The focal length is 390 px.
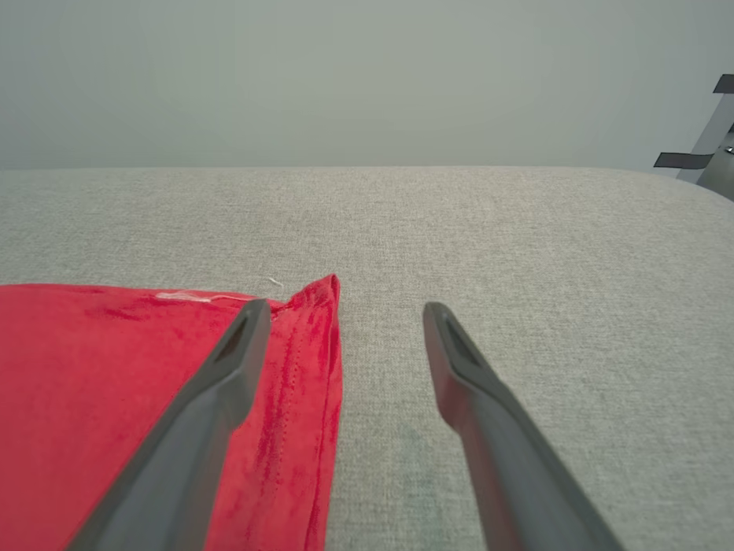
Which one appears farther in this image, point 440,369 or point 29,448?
point 29,448

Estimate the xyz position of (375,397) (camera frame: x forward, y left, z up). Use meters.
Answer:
(0.155, -0.003, -0.048)

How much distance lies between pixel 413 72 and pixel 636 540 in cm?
45.2

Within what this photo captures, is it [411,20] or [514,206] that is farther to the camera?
[411,20]

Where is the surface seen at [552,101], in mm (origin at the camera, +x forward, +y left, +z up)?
(465, -214, 202)

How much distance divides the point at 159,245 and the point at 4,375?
9.9 cm

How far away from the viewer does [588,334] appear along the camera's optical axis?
7.32 inches

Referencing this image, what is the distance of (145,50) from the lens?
17.16 inches

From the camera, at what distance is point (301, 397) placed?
0.15 metres

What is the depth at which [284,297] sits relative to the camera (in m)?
0.19

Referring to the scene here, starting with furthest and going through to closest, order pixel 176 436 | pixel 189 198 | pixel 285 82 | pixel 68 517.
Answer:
pixel 285 82 → pixel 189 198 → pixel 68 517 → pixel 176 436

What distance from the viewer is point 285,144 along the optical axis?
0.51 meters

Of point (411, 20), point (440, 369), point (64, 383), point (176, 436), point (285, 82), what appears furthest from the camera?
point (285, 82)

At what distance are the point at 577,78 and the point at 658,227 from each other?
269 millimetres

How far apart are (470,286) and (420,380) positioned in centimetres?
6.6

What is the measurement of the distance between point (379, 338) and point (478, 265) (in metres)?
0.08

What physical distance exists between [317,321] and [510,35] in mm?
409

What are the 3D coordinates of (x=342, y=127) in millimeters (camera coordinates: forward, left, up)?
(494, 32, 189)

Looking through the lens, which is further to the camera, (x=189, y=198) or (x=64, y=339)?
(x=189, y=198)

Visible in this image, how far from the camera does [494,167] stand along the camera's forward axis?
0.33 metres

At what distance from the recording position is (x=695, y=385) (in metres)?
0.17

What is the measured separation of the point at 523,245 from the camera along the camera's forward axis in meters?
0.23

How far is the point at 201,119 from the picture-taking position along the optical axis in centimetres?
49.2
